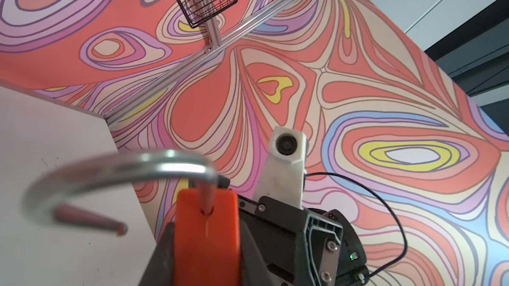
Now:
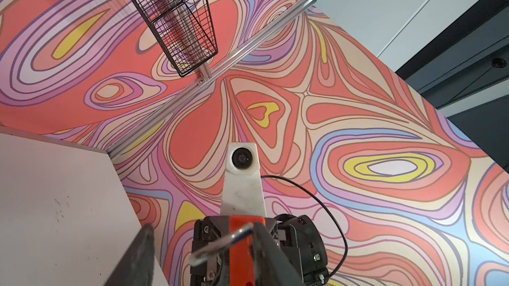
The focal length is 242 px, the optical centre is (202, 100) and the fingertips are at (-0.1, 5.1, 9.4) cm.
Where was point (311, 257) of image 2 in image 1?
[348, 256]
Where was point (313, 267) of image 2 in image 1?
[351, 266]
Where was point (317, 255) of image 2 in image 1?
[354, 253]
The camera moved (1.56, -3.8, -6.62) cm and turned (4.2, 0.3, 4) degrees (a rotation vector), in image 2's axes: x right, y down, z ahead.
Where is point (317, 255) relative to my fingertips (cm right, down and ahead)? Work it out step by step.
Same point in image 1: (354, 253)
Lens distortion: small
Corrected for the turn = (354, 253) rotated by (-4.2, -0.3, -4) degrees = (371, 267)
Disparity in x = 371 - 317 = 54 px
Pixels from centre = 371 - 202 = 169 px
Depth = (focal length * move right - pixels from centre * move ahead) / disparity = (242 * 1.56 - 169 * (-6.62)) / 54 = (377.52 - (-1118.78)) / 54 = 1496.3 / 54 = 27.7 cm
Right of the camera: about 13.3 cm
Down from the camera: about 16.6 cm
Offset = (right, down, depth) - fingertips = (13.3, 16.6, 27.7) - (-0.1, 5.1, 9.4) = (13.4, 11.5, 18.3) cm
Between the fingers? no
